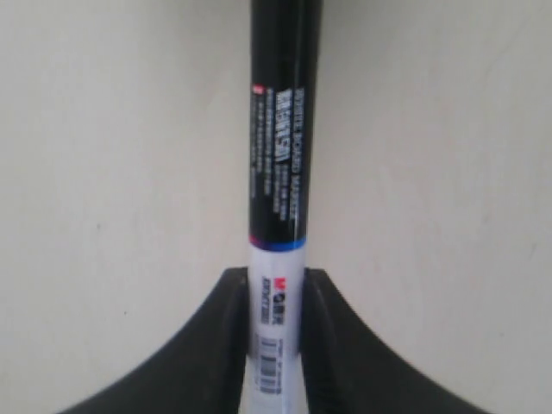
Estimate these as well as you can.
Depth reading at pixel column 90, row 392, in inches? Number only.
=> 8.5
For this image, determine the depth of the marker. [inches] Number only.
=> 3.4
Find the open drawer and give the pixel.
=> Can't see any open drawer.
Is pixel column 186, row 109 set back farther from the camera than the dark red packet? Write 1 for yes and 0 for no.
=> Dark red packet not visible.
